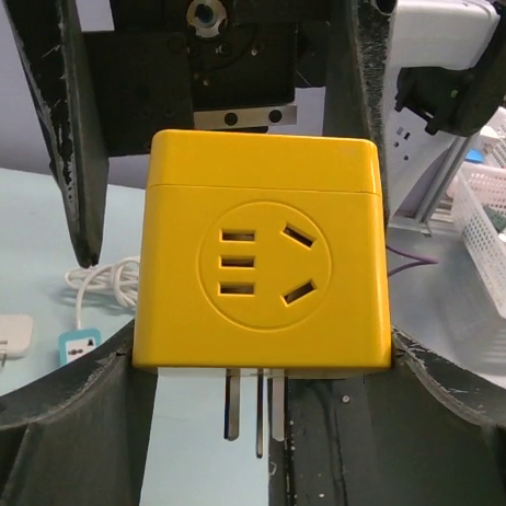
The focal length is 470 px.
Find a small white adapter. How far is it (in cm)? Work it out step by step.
Position in the image: (2, 336)
Edges: (2, 315), (2, 363)
Span in the image = 363 − 315 = 48 px
Actual span ≈ 6.1 cm
Depth = focal length × actual span ÷ span in the image = 470 × 6.1 ÷ 48 = 59.7 cm
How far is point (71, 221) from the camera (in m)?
0.142
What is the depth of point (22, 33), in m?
0.146
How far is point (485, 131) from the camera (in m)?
1.139
